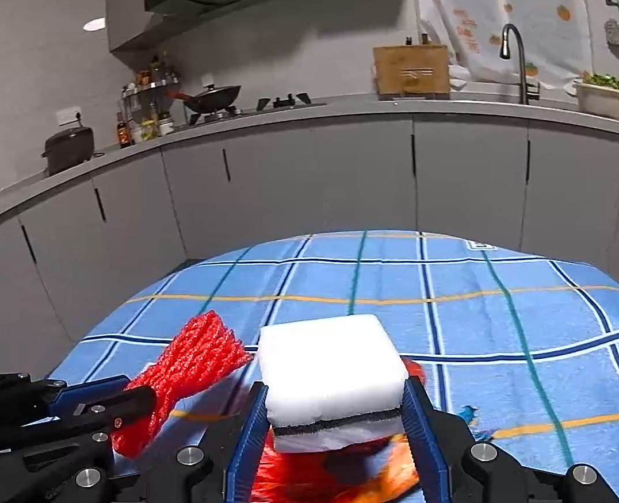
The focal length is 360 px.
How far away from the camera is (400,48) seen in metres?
1.492

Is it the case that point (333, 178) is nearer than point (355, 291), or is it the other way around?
point (355, 291)

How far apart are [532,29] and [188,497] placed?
6.959ft

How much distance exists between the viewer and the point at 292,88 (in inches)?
74.57

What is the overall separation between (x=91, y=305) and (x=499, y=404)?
161.8 centimetres

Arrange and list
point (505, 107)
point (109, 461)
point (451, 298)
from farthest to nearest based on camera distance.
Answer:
1. point (505, 107)
2. point (451, 298)
3. point (109, 461)

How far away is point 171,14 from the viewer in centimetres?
163.1

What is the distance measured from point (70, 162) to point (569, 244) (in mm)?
2257

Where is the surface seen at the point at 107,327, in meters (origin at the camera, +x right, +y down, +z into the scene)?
(-0.236, 0.080, 0.358)

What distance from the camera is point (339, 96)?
182.1 cm

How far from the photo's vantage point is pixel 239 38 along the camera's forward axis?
6.145 ft

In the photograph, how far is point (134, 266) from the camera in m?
1.616

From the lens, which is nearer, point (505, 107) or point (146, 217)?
point (505, 107)

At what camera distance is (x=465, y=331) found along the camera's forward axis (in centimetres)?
28.3

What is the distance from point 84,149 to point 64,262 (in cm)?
60.0

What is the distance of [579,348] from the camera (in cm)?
22.7

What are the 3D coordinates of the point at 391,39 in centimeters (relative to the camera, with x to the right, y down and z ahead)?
(40.0, -112.7, 158.9)

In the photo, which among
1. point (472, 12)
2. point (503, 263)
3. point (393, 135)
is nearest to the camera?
point (503, 263)

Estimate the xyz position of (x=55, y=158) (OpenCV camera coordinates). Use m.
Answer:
(-1.258, -0.507, 1.396)

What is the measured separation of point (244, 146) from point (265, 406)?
1540 millimetres

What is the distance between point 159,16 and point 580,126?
215.4 centimetres

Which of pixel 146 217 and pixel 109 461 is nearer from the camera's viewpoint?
pixel 109 461

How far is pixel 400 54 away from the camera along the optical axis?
1.505m
